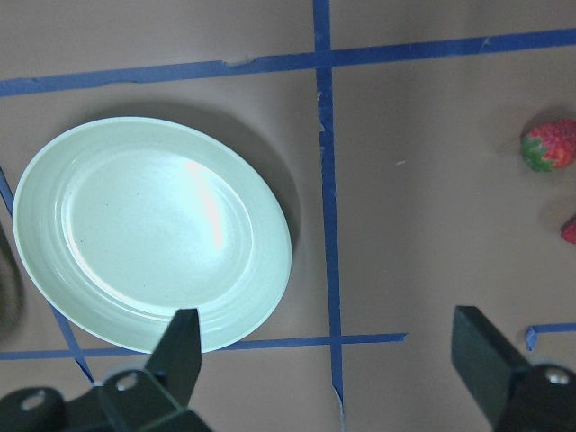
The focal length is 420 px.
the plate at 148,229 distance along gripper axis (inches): 6.1
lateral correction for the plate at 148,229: left
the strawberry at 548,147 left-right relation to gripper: right
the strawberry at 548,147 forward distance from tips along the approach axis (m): 0.119
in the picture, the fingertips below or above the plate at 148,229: below
